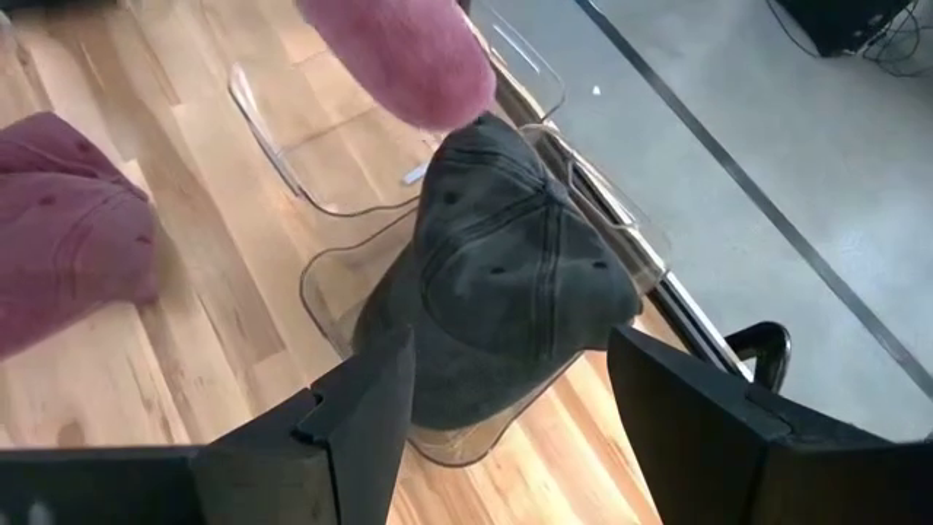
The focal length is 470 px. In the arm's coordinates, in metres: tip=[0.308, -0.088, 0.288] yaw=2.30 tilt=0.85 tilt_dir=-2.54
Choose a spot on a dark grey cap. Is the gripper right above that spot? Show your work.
Dark grey cap: pixel (513, 285)
Where the gripper would land: (436, 459)
Gap right in the image ≈ 0.034 m
Gap up in the image ≈ 0.088 m
Image right, in the arm's axes = (cos(yaw), sin(yaw)) = (cos(2.30), sin(2.30)) = (-0.666, 0.746)
Image up, in the arm's axes = (-sin(yaw), cos(yaw)) = (-0.746, -0.666)
Move = gap right * image right + gap up * image up = 0.034 * (-0.666, 0.746) + 0.088 * (-0.746, -0.666) = (-0.088, -0.033) m
Goal = tip + move = (0.308, -0.088) + (-0.088, -0.033) = (0.220, -0.121) m
Distance to move = sqrt((-0.088)^2 + (-0.033)^2) = 0.094 m
Lined up (within 0.02 m)? 0.094 >= 0.02, so no
